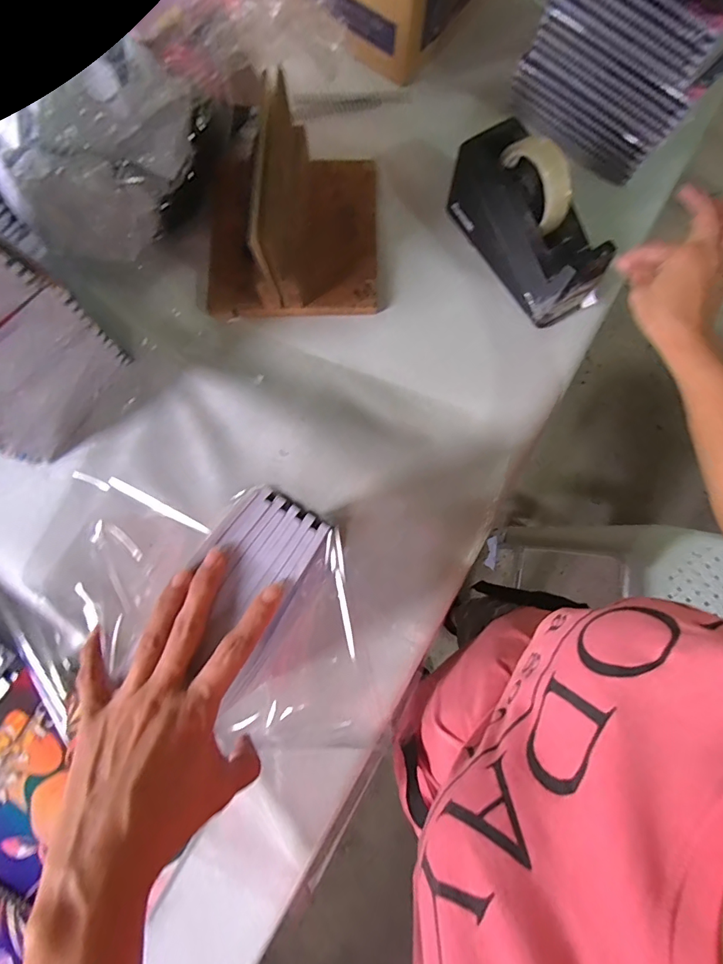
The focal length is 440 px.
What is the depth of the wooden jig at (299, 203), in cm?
49.5
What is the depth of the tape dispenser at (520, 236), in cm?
48.7
